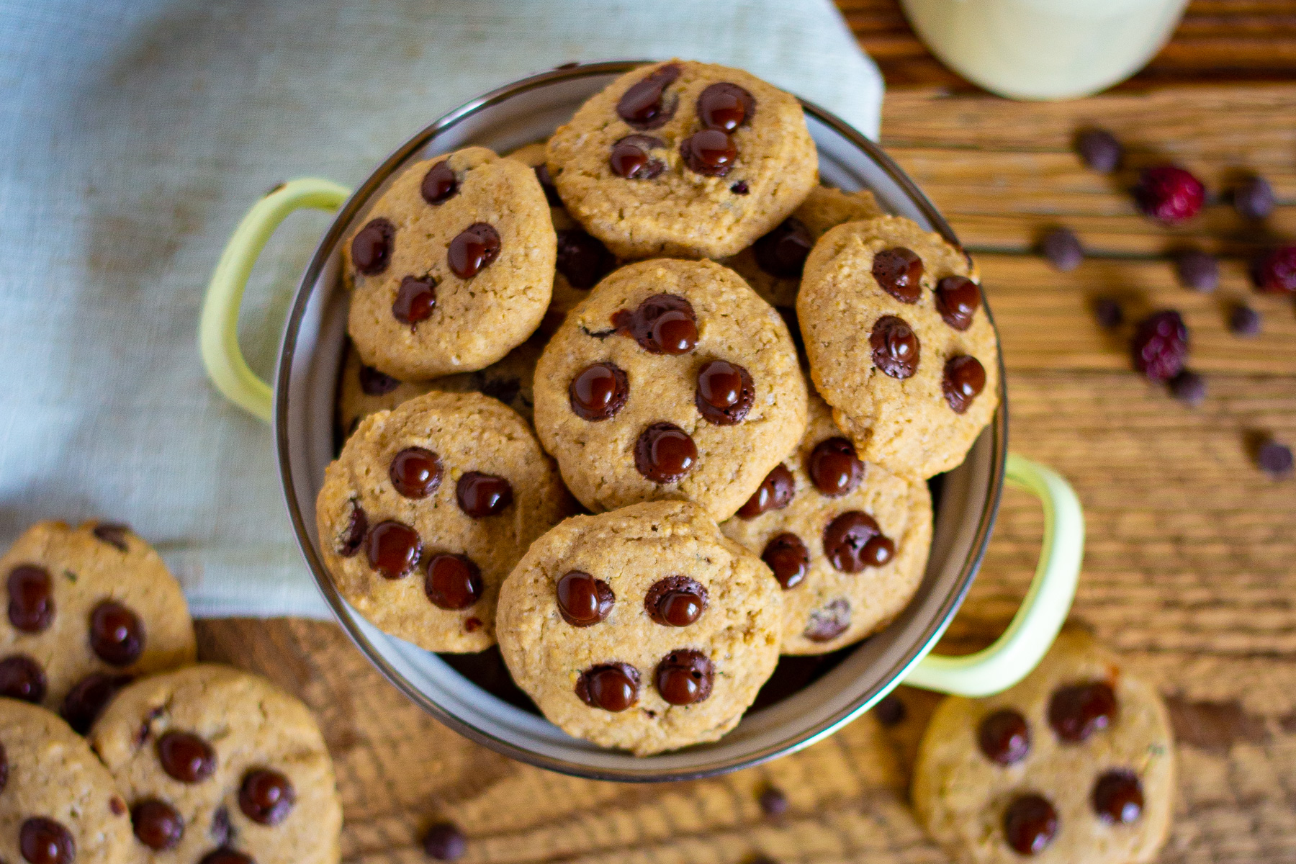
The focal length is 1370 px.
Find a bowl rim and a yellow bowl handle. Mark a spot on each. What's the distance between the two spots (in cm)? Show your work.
Bowl rim: pixel (388, 666), depth ≈ 31.0 cm
Yellow bowl handle: pixel (237, 281), depth ≈ 32.1 cm
Difference across the image ≈ 9.6 cm
Depth difference = 32.1 - 31.0 = 1.1 cm
Distance = √(difference across the image² + depth difference²) = √(9.6² + 1.1²) = 9.7 cm
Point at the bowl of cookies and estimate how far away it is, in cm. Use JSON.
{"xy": [641, 423], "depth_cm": 29.4}
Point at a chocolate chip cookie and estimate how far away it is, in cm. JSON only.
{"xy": [641, 626], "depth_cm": 29.5}
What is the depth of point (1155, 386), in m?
0.41
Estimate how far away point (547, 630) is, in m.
0.29
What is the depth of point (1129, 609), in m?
0.40
